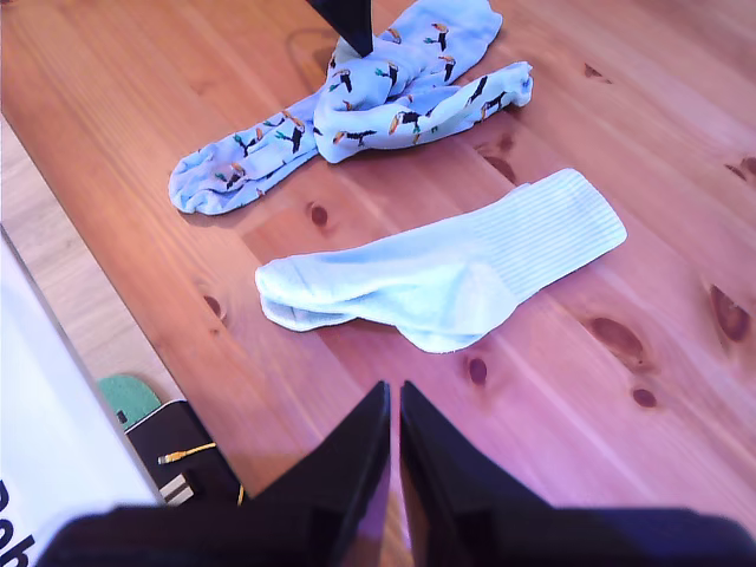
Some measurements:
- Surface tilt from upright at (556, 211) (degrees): 76
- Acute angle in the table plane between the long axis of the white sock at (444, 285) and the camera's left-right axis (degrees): 26
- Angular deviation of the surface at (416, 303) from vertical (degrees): 54
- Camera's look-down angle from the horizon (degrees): 63
